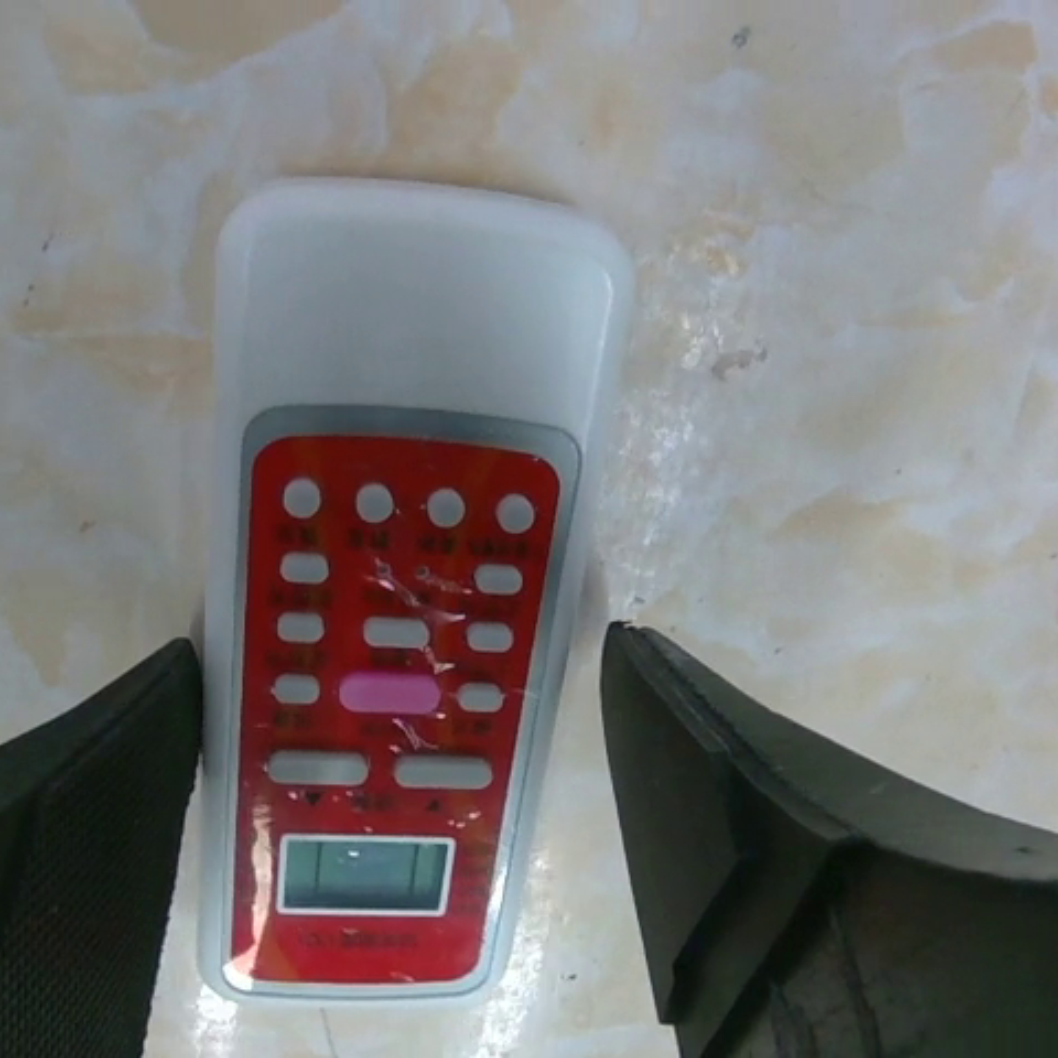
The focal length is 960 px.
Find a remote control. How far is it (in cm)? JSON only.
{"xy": [422, 303], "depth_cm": 12.8}
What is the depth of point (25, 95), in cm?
12.0
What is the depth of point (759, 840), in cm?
8.3
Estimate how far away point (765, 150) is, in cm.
13.3
